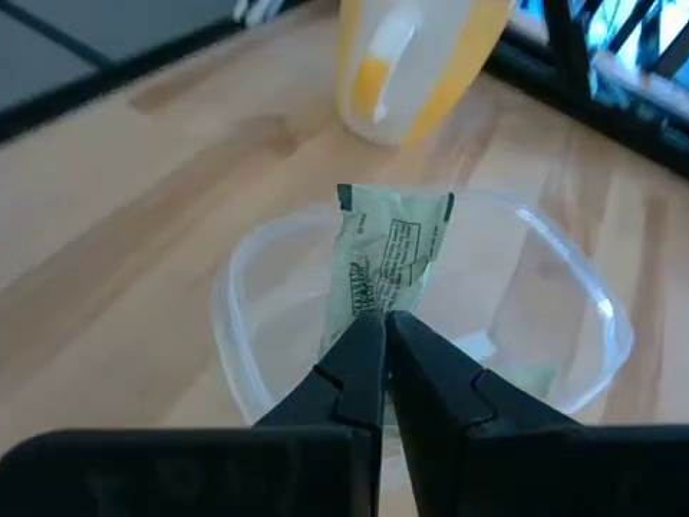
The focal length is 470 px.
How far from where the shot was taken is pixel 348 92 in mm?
251

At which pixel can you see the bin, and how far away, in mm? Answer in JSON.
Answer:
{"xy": [584, 310], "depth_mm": 242}

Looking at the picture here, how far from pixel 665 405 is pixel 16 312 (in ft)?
0.909

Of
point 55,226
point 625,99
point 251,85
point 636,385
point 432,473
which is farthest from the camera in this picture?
point 625,99

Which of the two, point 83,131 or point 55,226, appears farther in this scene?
point 83,131

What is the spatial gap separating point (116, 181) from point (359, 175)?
0.403 ft

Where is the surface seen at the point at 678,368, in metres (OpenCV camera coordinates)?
(0.170, 0.056, 0.234)

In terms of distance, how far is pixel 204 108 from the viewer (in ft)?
0.870

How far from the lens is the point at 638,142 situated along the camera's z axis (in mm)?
359

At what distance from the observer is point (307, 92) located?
0.301m

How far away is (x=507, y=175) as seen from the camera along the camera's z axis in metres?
0.301

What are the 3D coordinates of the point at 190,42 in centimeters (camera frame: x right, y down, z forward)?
(-9.9, -13.9, 30.1)

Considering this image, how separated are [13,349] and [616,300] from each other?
269mm

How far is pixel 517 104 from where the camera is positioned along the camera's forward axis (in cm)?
36.6

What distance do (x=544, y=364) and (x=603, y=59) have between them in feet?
0.982

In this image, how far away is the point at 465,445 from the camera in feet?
0.201

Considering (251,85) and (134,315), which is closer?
(134,315)

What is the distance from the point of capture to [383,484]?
0.162 metres
